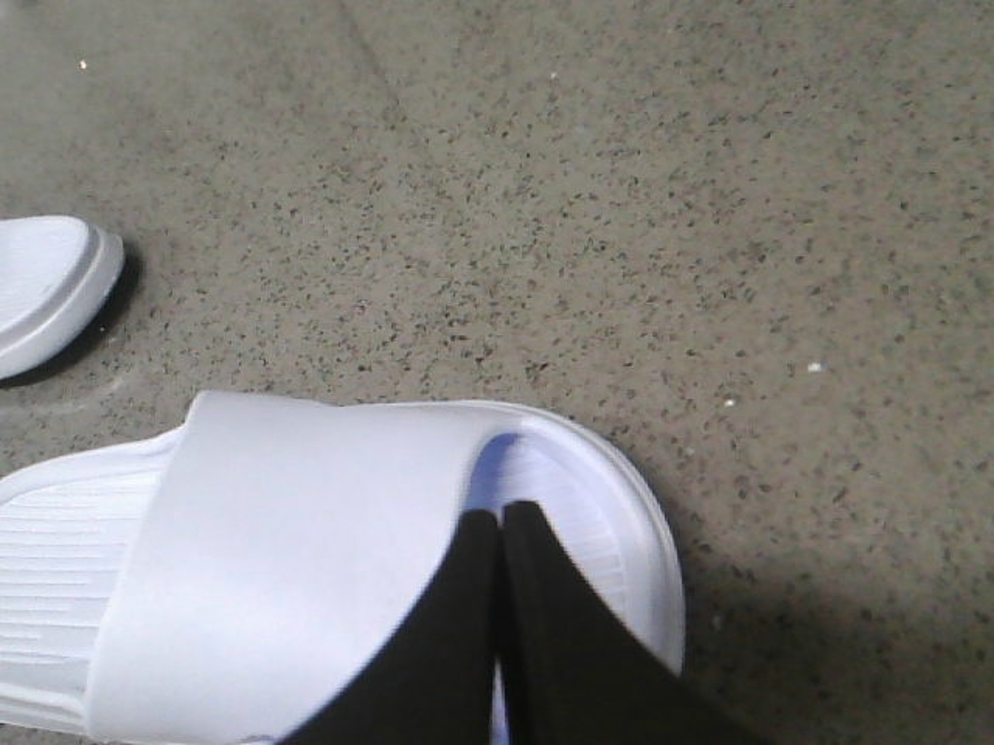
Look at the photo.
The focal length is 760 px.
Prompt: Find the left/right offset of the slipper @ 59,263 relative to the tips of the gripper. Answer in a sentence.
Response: The left-right offset of the slipper @ 59,263 with respect to the end effector is 18.2 cm left.

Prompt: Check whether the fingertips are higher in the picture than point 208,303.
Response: No.

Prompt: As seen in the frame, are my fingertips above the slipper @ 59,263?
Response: No.

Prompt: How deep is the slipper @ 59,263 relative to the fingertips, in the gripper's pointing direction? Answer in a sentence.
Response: Ignoring sideways offset, the slipper @ 59,263 is ahead of the fingertips along the gripper's axis by 21.6 cm.

